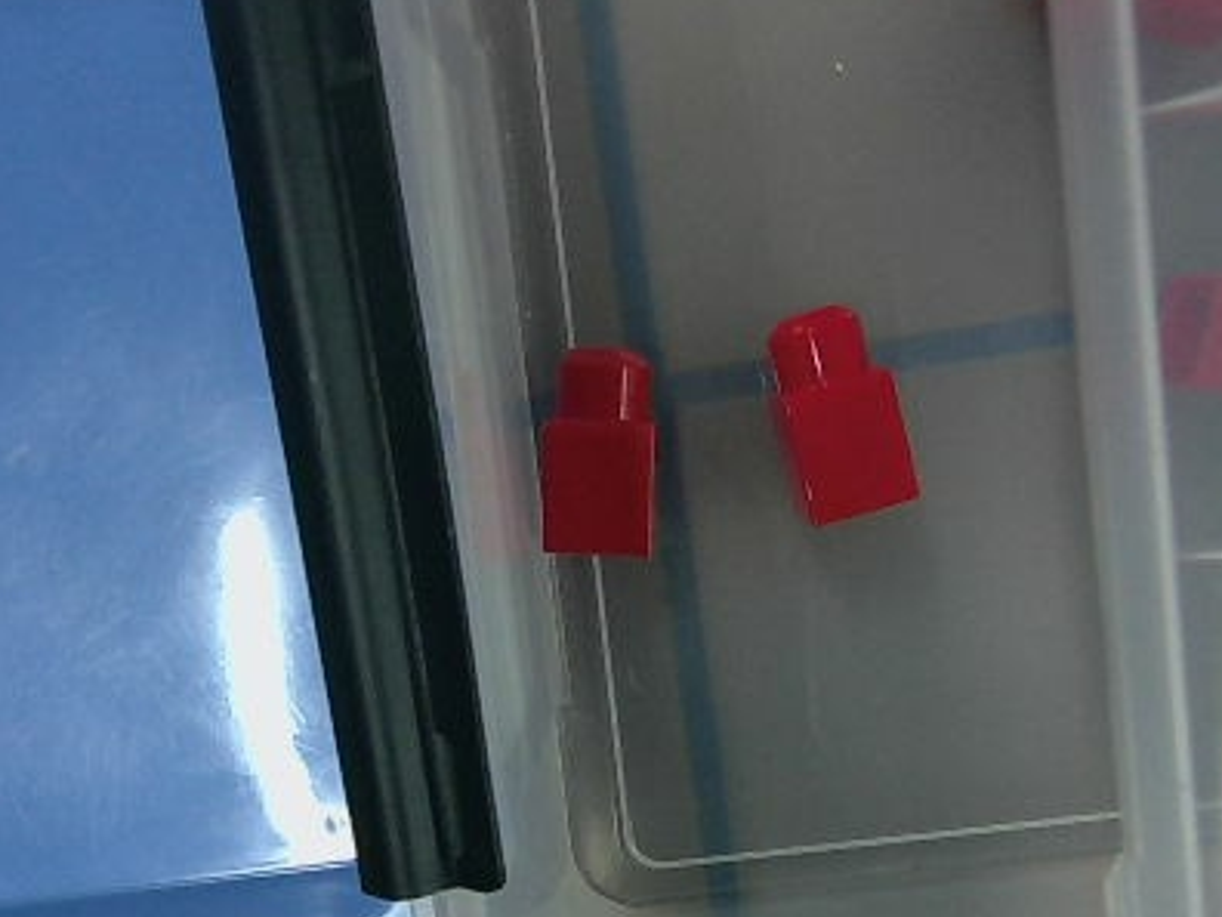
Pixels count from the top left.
the red block near <834, 402> depth: 38.8cm
width of the red block near <834, 402> in scene: 3.2cm
real length of the red block near <834, 402>: 5.8cm
